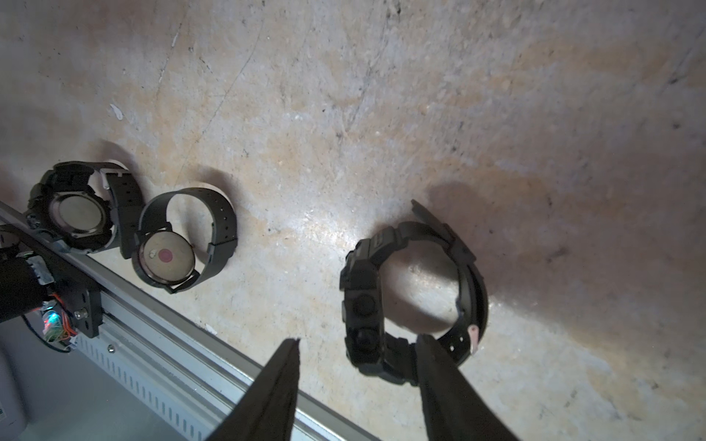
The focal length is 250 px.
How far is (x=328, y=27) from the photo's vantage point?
131 mm

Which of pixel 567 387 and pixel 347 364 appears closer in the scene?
pixel 567 387

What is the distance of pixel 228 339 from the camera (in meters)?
0.21

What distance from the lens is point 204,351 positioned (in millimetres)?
227

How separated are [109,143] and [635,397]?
39.0 cm

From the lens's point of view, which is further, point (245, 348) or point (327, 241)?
point (245, 348)

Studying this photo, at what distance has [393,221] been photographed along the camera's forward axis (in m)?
0.14

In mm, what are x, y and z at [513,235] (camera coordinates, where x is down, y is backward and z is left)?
(8, -119, -76)

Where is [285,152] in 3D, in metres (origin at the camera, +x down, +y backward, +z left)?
(-0.038, -0.156, 0.044)

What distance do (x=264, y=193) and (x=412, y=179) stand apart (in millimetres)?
99

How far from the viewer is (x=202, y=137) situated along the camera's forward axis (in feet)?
0.58

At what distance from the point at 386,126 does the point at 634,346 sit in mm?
149

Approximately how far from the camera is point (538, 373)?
0.13 metres

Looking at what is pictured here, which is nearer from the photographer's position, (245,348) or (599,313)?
(599,313)

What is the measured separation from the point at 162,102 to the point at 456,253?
22.5 centimetres

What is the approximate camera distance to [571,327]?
118mm

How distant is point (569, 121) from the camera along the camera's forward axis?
0.339 ft
